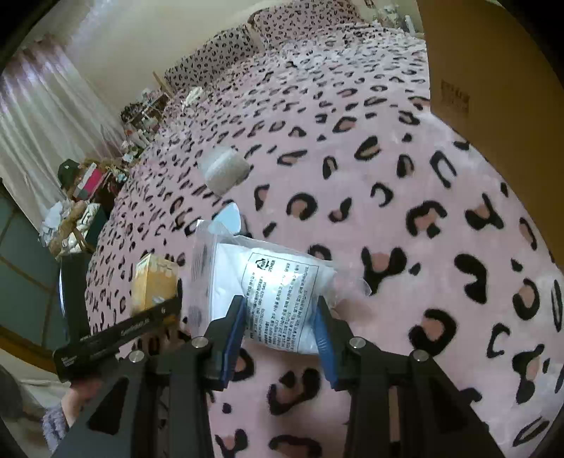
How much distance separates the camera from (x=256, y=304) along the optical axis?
11.2 cm

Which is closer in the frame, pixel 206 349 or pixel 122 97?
pixel 206 349

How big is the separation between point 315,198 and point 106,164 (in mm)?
1688

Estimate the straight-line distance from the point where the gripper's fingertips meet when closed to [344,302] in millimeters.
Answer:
57

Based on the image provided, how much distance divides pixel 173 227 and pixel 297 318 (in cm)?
28.0

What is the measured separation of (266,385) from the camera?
152mm

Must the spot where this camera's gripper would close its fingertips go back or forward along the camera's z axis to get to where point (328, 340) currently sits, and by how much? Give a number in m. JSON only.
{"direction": "back", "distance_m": 0.051}

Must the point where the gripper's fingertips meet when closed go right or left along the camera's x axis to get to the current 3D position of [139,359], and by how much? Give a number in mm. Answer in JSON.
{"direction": "left", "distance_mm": 52}

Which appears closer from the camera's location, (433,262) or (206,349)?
(206,349)

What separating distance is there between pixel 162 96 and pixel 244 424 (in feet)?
6.898

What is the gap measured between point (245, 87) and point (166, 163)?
362 mm

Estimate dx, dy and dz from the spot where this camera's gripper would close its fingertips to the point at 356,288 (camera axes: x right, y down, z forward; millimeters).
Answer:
(60, -1, 26)

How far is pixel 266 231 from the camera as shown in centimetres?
21.7

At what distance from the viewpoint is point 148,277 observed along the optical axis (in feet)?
0.715

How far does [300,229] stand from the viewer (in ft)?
0.656

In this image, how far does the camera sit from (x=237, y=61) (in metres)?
1.123

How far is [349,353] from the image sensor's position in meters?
0.069

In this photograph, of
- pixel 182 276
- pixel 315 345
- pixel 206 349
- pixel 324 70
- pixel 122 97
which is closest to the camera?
pixel 206 349

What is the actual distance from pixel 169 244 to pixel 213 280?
210 millimetres

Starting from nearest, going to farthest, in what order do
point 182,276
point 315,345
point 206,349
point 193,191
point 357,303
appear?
point 206,349
point 315,345
point 357,303
point 182,276
point 193,191

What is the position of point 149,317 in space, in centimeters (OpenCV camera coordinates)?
(-12.0, 7.1, 16.9)

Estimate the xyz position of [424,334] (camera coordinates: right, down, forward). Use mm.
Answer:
(101, 63, 114)

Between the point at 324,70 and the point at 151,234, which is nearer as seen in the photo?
the point at 151,234

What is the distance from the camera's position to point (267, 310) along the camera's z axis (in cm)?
11.0

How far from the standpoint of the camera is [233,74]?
0.901m

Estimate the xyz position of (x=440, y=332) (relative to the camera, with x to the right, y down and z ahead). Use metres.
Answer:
(0.112, 0.061, 0.108)

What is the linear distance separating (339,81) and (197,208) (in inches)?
13.81
